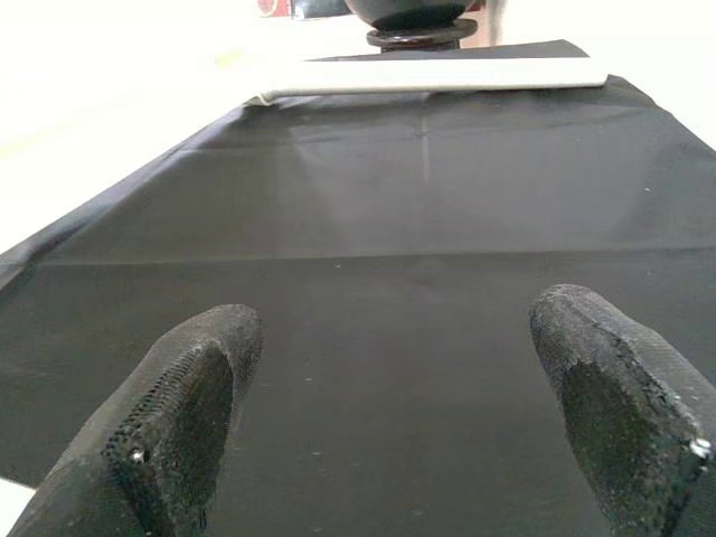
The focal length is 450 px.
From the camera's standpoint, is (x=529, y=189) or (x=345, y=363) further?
(x=529, y=189)

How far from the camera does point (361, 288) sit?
27.8 cm

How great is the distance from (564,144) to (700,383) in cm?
39.8

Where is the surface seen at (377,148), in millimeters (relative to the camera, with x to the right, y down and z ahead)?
(19, -114, 456)

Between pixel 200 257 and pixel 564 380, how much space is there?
0.285m

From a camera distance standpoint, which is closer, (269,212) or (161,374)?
(161,374)

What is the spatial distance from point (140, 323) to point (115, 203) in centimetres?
18.6

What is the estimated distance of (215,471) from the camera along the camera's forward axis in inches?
2.98

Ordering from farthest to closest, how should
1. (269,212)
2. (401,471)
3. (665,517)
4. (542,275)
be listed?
(269,212)
(542,275)
(401,471)
(665,517)

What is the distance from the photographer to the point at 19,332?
27.9cm

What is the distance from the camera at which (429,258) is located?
0.294m

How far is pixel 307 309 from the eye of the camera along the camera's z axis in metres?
0.268

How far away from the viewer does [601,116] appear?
456 mm

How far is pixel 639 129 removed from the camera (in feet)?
1.380

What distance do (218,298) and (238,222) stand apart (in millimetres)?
95

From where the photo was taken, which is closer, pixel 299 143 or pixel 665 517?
pixel 665 517

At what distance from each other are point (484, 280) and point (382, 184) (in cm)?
15.3

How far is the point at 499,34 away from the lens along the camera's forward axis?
1.160m

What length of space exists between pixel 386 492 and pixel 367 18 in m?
1.283

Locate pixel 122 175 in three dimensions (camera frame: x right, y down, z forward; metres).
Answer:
(-0.230, -0.085, 0.443)

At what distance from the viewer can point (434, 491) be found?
0.174 m

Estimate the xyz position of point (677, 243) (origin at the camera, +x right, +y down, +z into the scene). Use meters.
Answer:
(0.194, -0.012, 0.276)

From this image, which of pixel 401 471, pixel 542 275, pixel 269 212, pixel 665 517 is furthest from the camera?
pixel 269 212
